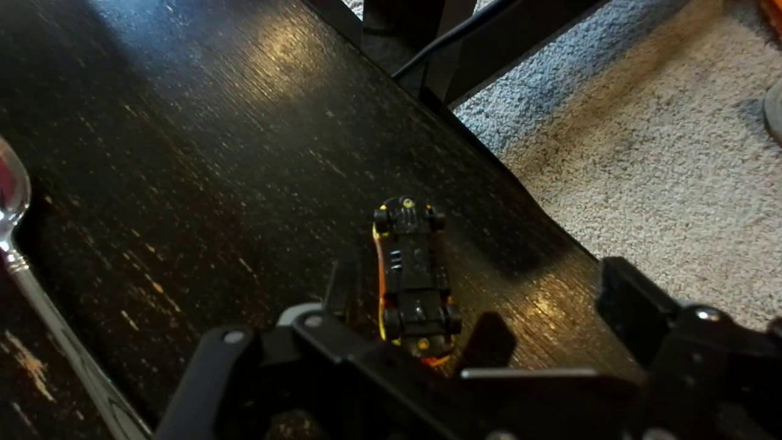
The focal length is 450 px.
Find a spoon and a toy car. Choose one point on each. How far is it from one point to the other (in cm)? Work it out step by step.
Spoon: pixel (67, 336), depth ~ 16.9 cm
Toy car: pixel (416, 275), depth ~ 18.1 cm
Gap in the image plane ~ 13.4 cm
Depth gap = 18.1 - 16.9 = 1.2 cm
Total distance = sqrt(gap in the image plane**2 + depth gap**2) = sqrt(13.4**2 + 1.2**2) = 13.5 cm
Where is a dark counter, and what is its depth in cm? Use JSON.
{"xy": [202, 153], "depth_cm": 21.0}
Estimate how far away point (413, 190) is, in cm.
21.7
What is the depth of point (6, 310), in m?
0.176
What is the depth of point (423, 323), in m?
0.173
